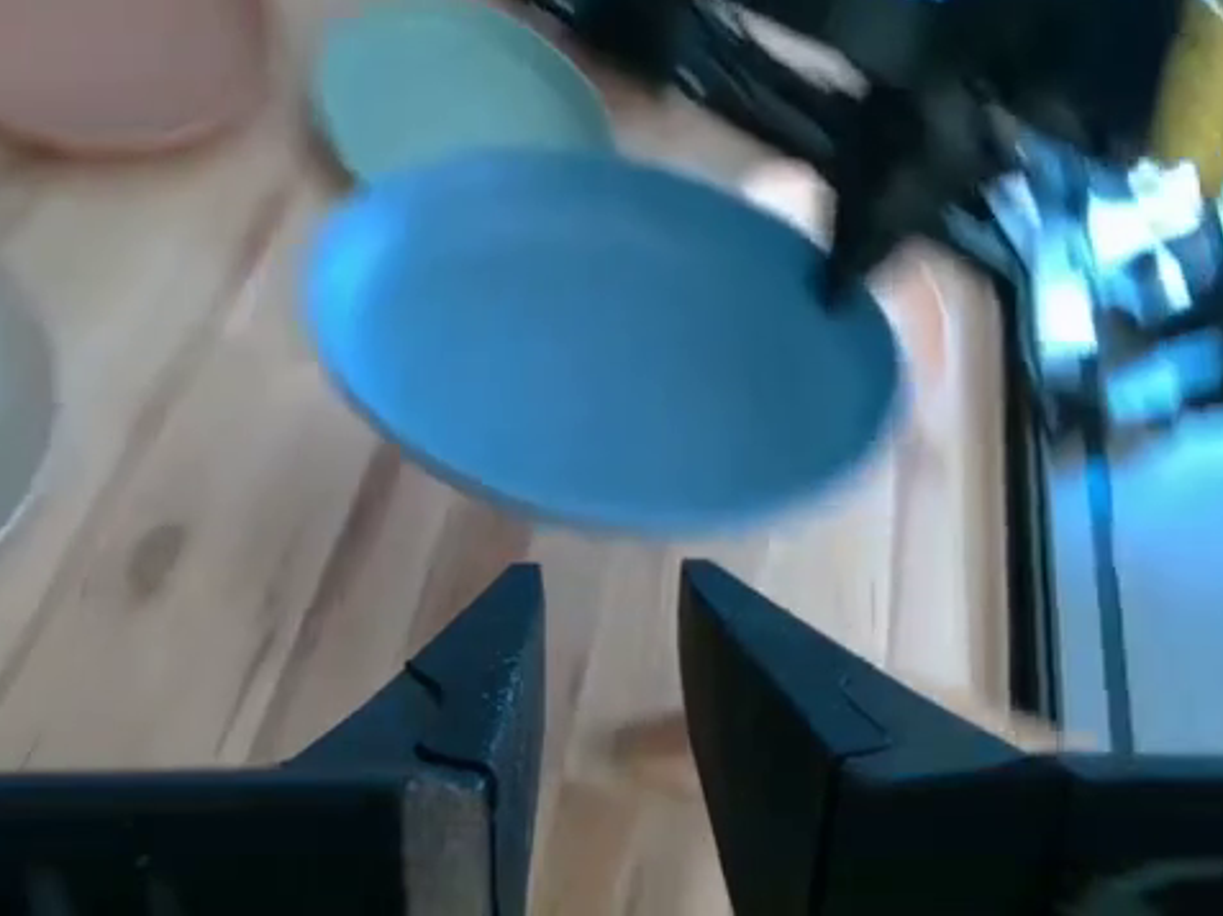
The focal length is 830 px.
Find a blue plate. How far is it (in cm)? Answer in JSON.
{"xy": [598, 339], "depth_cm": 29.0}
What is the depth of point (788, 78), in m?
0.63
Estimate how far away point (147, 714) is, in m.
0.32
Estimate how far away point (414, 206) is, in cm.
29.0
